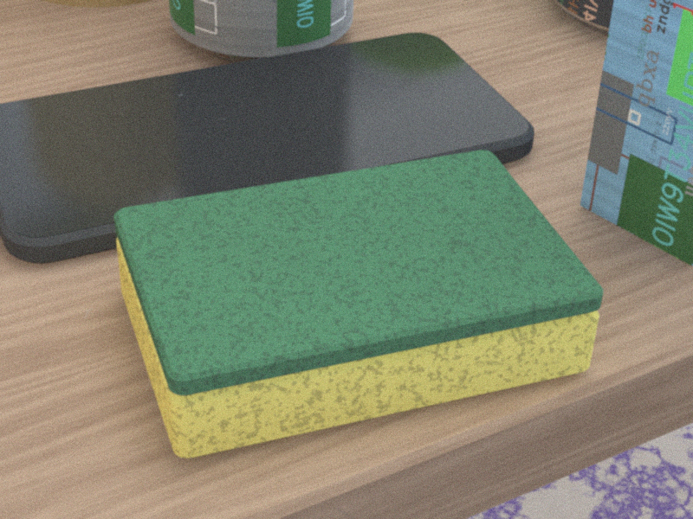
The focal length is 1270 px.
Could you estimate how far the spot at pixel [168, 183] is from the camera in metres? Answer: 0.35 m
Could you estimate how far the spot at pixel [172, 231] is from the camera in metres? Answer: 0.30 m
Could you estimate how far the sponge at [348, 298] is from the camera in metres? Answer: 0.29 m
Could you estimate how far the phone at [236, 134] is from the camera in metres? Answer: 0.37 m
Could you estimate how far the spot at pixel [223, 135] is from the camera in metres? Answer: 0.37 m
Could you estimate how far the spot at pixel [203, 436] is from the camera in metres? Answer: 0.27 m
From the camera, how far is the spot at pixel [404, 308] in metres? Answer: 0.28 m
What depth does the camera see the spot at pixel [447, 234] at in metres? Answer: 0.31 m
